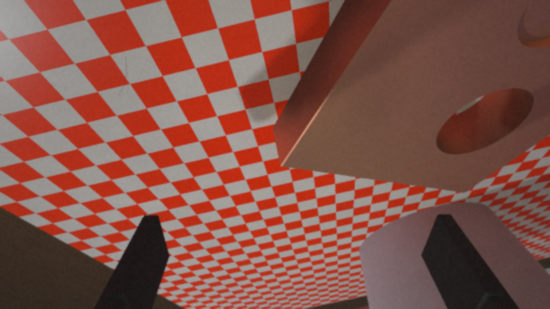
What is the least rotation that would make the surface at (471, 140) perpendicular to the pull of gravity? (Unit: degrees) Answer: approx. 90°
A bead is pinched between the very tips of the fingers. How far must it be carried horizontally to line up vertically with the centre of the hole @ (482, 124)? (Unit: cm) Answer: approx. 9.0 centimetres
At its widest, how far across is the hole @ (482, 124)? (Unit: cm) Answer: approx. 4.0 centimetres
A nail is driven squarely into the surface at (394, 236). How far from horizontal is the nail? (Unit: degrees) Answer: approx. 8°
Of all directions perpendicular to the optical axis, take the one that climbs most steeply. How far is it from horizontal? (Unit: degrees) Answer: approx. 51°
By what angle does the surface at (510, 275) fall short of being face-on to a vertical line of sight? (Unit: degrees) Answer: approx. 83°
